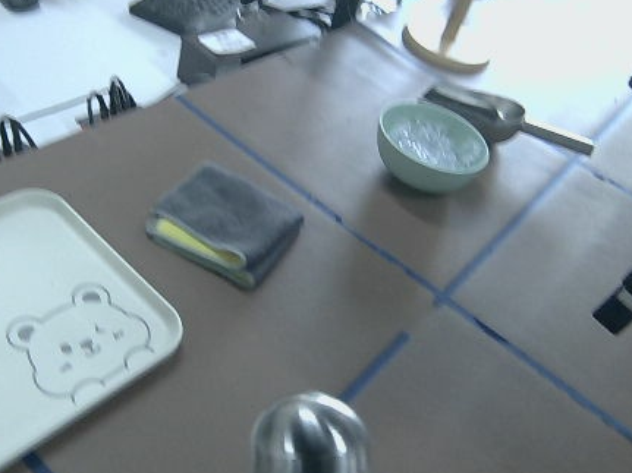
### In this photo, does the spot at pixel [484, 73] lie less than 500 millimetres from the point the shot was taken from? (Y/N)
N.

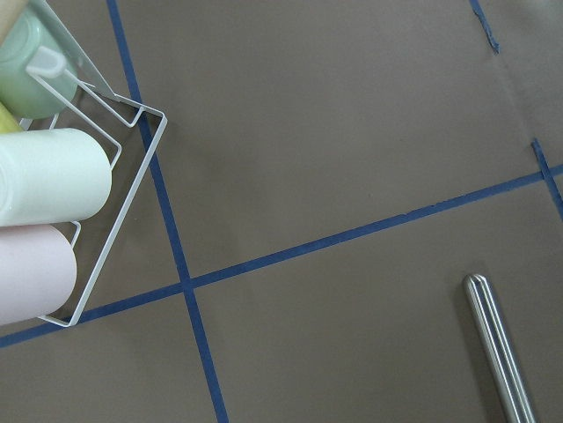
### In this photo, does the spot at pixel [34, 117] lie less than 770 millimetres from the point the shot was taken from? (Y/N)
Y.

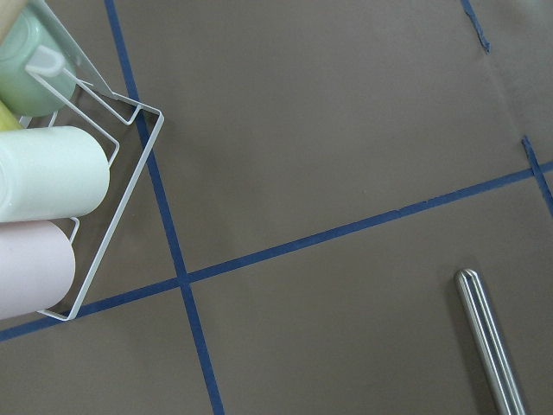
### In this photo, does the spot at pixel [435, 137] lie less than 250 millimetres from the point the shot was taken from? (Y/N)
N.

